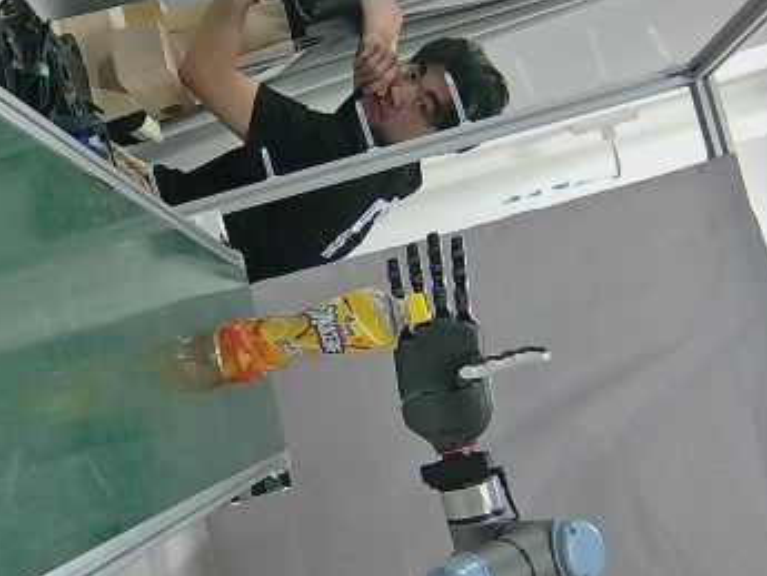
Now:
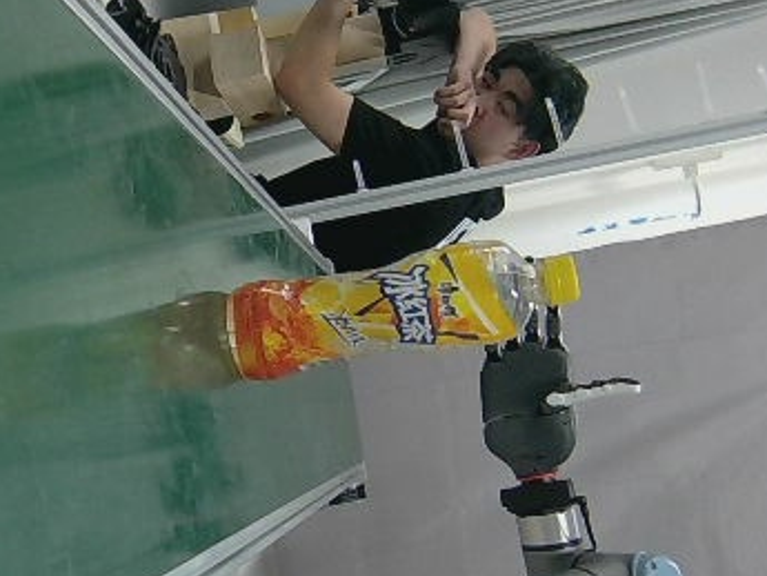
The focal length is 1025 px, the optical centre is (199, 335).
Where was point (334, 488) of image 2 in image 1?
[253, 476]
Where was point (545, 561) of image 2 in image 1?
[470, 534]
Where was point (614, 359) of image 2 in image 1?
[530, 325]
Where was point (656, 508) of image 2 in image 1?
[581, 470]
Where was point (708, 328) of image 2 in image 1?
[617, 289]
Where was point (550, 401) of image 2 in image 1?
[463, 375]
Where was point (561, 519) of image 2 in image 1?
[482, 491]
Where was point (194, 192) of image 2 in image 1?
[46, 196]
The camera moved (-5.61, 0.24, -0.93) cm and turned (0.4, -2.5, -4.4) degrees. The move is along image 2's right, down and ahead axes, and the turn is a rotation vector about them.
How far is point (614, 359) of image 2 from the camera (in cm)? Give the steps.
Same point in image 1: (530, 325)
Lens distortion: small
Without the rotation = (530, 325) rotated by (-0.4, 2.5, 4.4) degrees = (580, 360)
Parallax in x = 580 − 614 = -34 px
Pixels from centre = 580 − 199 = 381 px
Depth = (focal length × move right − pixels from centre × move ahead) ÷ parallax = (1025 × (-5.61) − 381 × (-0.93)) ÷ (-34) = (-5750.25 − (-354.33)) ÷ (-34) = -5395.92 ÷ (-34) = 158.7 cm
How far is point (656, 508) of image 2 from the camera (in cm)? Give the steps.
Same point in image 1: (581, 470)
Lens distortion: small
Without the rotation = (581, 470) rotated by (-0.4, 2.5, 4.4) degrees = (621, 511)
Parallax in x = 621 − 656 = -35 px
Pixels from centre = 621 − 199 = 422 px
Depth = (focal length × move right − pixels from centre × move ahead) ÷ parallax = (1025 × (-5.61) − 422 × (-0.93)) ÷ (-35) = (-5750.25 − (-392.46)) ÷ (-35) = -5357.79 ÷ (-35) = 153.1 cm
